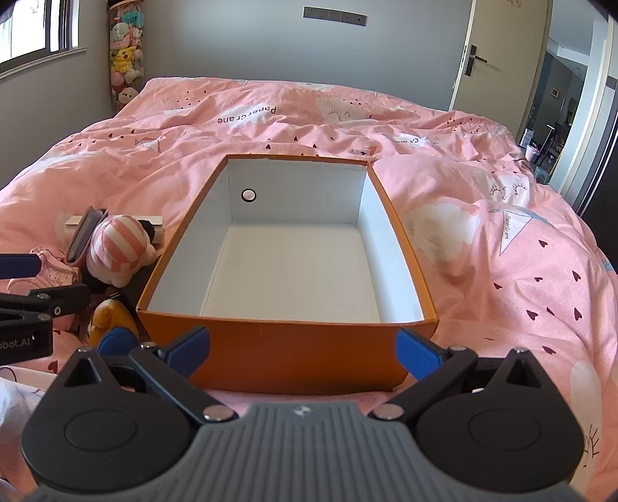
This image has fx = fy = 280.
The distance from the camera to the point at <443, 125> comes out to 1.03m.
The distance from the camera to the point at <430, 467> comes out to 0.04m.
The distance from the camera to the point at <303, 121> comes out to 0.77m.
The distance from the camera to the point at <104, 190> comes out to 0.43m.
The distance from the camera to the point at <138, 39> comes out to 1.35m.
